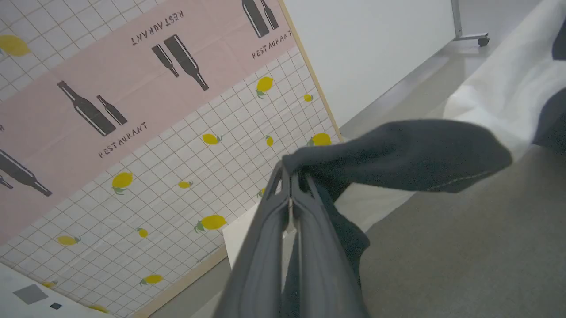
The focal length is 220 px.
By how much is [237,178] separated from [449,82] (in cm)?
133.8

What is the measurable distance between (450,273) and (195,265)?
98.0 centimetres

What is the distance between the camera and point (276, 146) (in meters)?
0.934

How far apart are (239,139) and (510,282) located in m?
0.787

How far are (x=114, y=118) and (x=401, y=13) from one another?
58.68 inches

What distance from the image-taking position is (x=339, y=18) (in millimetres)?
1068

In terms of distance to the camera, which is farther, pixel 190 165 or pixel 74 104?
pixel 190 165

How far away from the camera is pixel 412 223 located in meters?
0.366

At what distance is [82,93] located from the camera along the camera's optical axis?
0.619m

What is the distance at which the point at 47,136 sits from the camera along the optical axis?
0.613 m

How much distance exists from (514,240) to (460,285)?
0.099 m

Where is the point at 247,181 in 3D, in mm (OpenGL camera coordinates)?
(-141, -129, -934)

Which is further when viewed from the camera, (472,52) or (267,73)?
(472,52)

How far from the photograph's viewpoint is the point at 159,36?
2.145 feet

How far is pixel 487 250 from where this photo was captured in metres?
0.283

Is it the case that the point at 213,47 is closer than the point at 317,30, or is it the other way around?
the point at 213,47

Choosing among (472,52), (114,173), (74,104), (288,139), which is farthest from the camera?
(472,52)

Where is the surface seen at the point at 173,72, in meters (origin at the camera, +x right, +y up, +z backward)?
(-0.347, 0.256, -0.698)

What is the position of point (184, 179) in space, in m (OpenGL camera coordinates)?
(-0.365, -0.109, -0.822)

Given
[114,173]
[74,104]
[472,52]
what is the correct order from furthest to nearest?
[472,52] > [114,173] > [74,104]

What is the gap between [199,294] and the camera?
0.928 m

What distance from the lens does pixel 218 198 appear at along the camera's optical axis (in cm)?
90.5

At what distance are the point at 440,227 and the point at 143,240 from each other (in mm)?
958
